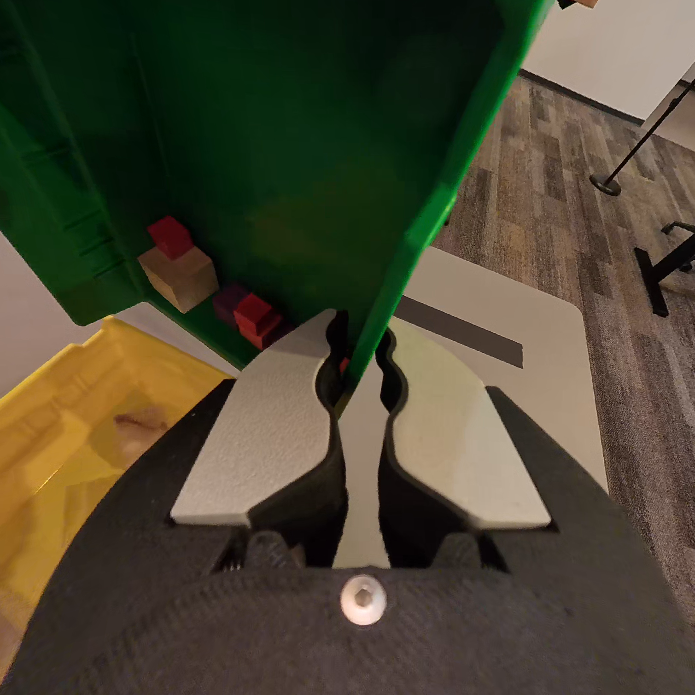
The picture puts the spot at pixel x=373, y=360 at a depth of 48cm.
Looking through the camera, the spot at pixel x=150, y=511 is about 7cm away.
The picture puts the yellow box at x=39, y=429 at a depth of 31cm.
